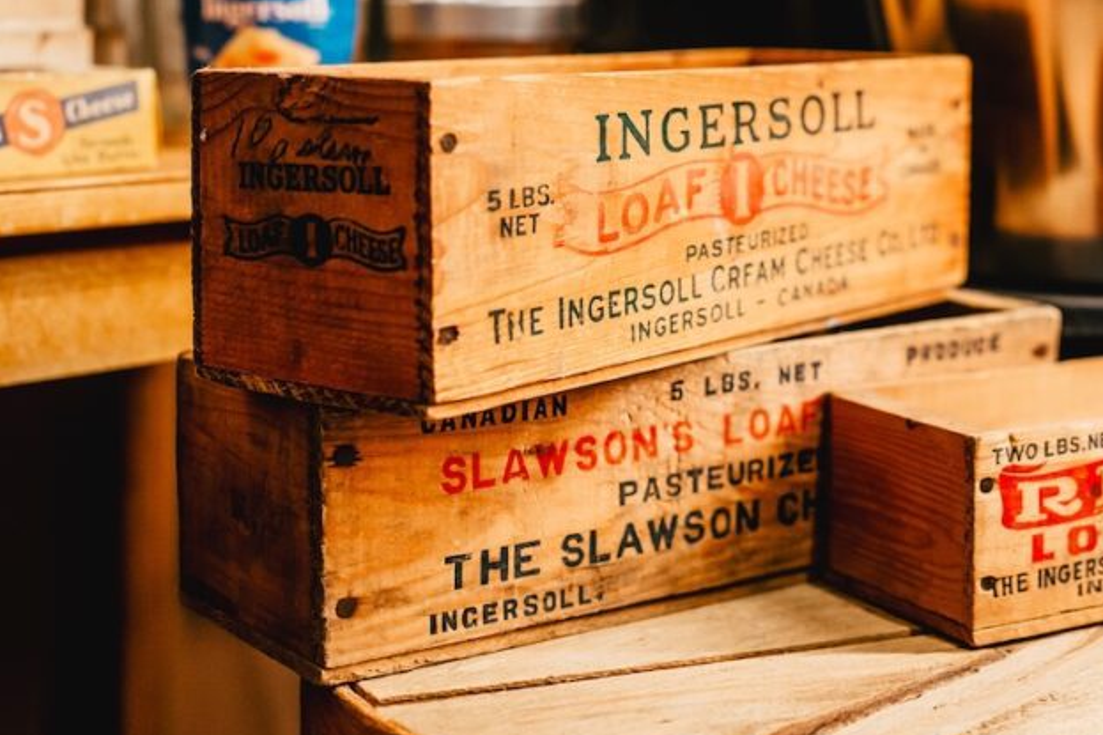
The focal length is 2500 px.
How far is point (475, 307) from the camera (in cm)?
86.7
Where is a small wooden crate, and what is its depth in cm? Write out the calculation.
Location: (533, 496)
Opposite edges: (186, 576), (1056, 351)
Span in the image = sqrt((1056 - 186)^2 + (576 - 351)^2) = 899 px
Actual span ≈ 33.6 cm
Depth = focal length * actual span / span in the image = 2500 * 33.6 / 899 = 93.4 cm
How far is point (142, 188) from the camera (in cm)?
105.5
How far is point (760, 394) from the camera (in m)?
0.99
